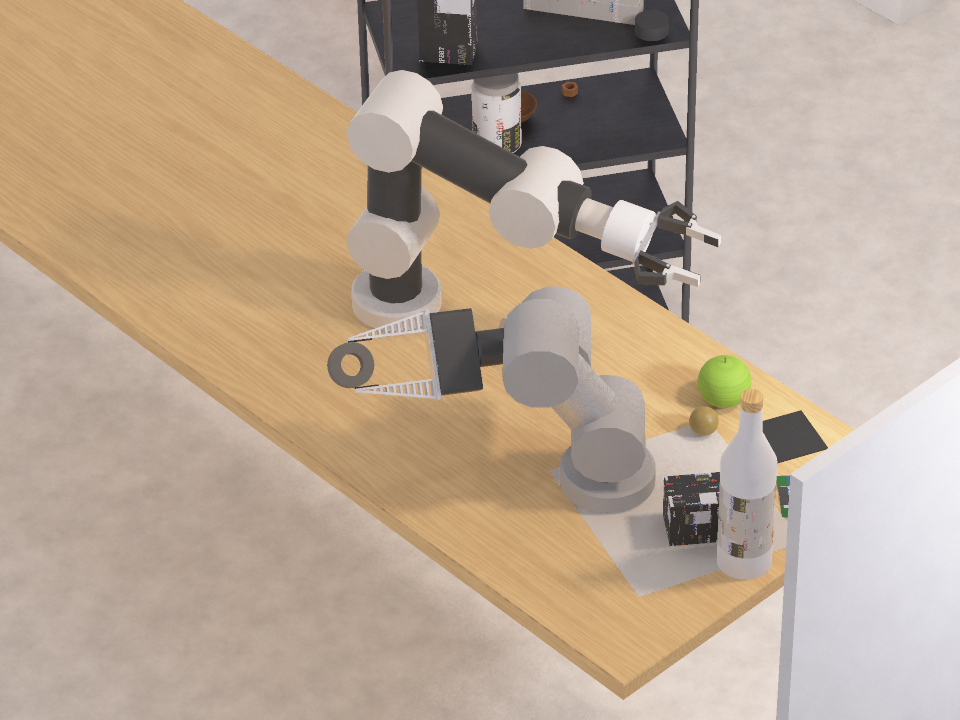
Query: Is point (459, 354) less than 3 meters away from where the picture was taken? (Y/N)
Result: N
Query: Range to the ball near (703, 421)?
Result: 4.85 meters
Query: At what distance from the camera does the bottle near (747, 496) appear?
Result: 4.55 meters
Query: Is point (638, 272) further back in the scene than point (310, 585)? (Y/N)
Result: N
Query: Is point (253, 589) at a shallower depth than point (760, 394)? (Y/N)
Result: N
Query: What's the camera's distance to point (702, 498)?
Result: 4.67 meters
